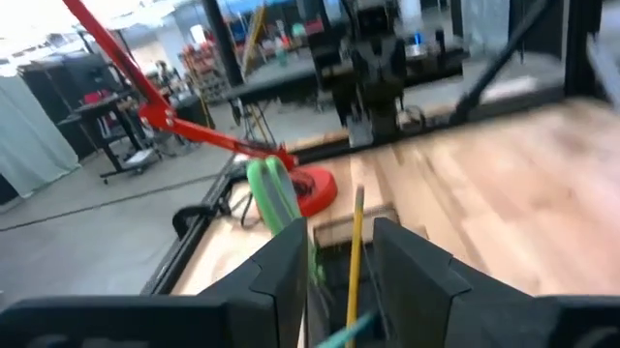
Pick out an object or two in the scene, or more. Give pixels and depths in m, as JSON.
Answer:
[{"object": "yellow pencil", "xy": [354, 246], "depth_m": 0.272}]

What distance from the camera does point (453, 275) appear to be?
65mm

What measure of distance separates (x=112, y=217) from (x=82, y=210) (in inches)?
29.36

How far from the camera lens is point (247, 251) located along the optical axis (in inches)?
19.35

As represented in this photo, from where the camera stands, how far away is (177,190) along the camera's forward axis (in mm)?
3105

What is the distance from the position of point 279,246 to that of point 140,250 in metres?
2.610

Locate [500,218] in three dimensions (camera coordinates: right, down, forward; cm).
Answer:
(23.4, 5.2, 38.9)

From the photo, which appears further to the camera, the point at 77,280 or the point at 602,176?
the point at 77,280

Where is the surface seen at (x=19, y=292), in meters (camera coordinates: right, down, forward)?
(-2.154, 0.848, 2.287)

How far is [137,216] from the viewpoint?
9.429 ft

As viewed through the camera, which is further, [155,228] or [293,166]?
[155,228]

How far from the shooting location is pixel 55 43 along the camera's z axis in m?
4.132

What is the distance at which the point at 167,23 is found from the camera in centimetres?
413.8

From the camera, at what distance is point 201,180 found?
3.184 m

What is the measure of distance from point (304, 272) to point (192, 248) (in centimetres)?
50.0

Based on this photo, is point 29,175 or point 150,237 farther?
point 29,175

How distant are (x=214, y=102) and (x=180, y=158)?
2.779 ft

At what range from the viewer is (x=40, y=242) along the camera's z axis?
299.7cm
